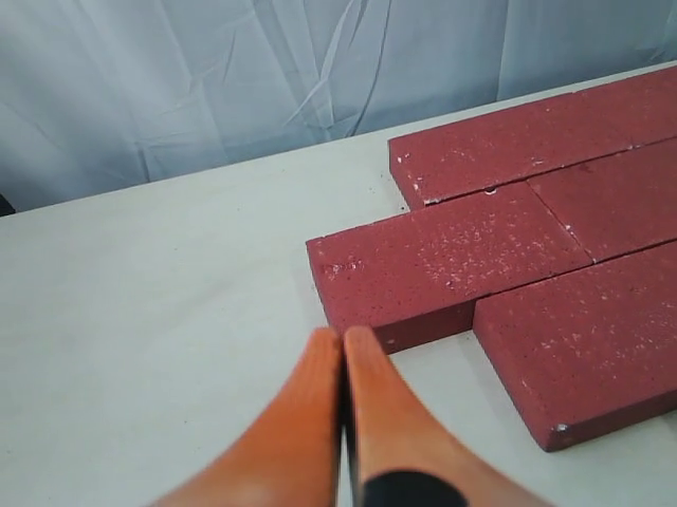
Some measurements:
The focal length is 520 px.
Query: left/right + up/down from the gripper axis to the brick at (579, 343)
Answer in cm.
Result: right 18.8cm, down 15.6cm
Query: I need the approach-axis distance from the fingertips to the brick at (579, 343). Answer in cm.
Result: 25.3cm
